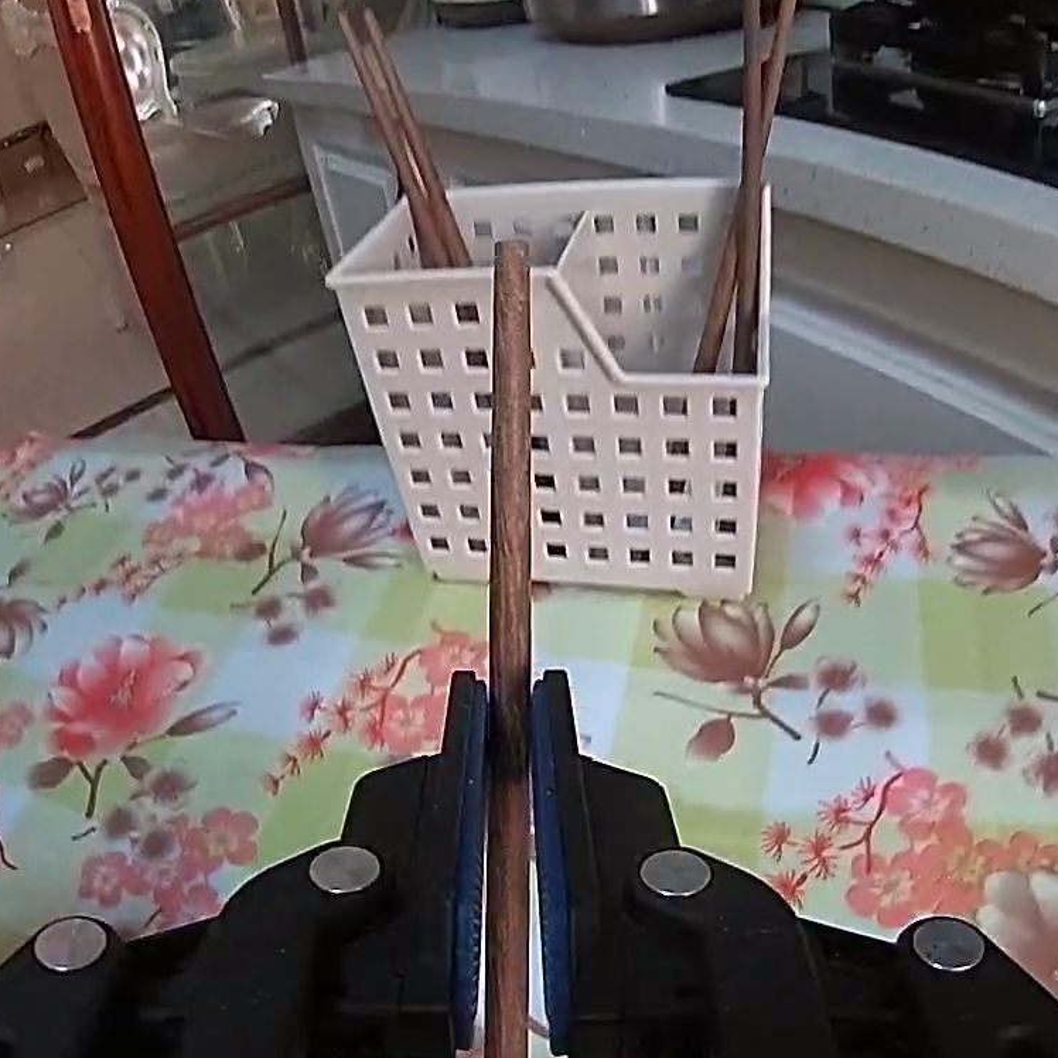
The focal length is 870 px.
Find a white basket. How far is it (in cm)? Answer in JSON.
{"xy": [645, 451], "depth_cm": 30.1}
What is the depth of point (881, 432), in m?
0.569
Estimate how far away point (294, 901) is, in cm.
7.3
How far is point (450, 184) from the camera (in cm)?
90.8
